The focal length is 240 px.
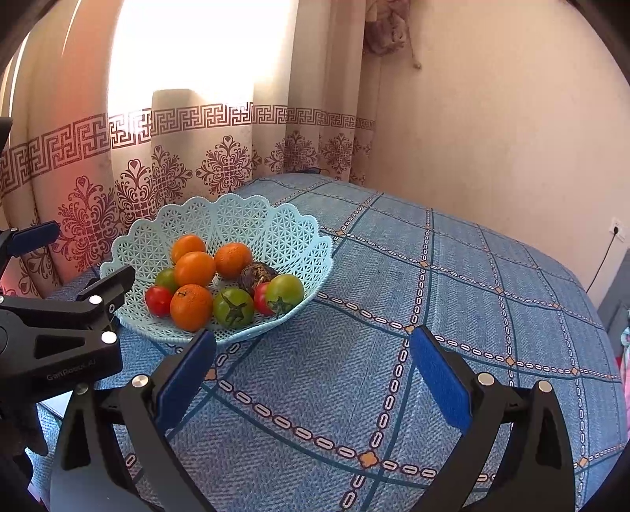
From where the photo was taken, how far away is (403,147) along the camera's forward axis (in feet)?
3.261

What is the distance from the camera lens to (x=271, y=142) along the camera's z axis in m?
0.531

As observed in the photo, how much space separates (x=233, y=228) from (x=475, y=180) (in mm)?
1077

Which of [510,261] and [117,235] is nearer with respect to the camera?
[117,235]

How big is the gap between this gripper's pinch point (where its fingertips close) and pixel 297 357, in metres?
0.065

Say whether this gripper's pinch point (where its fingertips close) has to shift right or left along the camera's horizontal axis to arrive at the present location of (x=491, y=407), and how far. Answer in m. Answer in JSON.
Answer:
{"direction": "right", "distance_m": 0.053}

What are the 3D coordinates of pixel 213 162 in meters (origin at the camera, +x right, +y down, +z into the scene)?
(-0.199, -0.197, 0.431)

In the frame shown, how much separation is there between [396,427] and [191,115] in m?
0.551

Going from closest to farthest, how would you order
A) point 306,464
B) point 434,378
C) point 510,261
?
point 434,378
point 306,464
point 510,261

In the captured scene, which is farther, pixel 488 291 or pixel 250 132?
pixel 250 132

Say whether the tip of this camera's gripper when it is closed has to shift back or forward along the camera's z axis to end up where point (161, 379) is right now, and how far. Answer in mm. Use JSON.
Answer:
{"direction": "back", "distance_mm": 65}

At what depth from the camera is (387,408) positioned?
14.7cm

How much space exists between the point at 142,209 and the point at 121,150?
9.4 cm

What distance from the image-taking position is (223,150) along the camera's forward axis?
1.392 feet

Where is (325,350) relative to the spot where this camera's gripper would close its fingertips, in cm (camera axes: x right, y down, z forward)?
(0.9, 3.6, 5.9)

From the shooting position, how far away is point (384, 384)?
0.537 feet

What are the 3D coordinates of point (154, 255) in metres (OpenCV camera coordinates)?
(-0.171, -0.006, 0.225)

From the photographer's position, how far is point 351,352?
7.42 inches

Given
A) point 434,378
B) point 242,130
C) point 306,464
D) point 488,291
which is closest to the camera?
point 434,378

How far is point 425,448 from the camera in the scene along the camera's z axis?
0.385ft

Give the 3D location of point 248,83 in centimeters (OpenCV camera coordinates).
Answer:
(-12.7, -35.3, 38.1)

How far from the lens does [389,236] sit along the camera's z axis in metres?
0.354

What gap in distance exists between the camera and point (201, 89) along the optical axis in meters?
0.346

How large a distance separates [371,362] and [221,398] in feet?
0.390

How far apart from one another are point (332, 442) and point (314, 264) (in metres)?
0.152

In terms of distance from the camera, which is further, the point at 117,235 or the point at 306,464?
the point at 117,235

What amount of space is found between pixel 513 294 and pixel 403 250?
0.188 metres
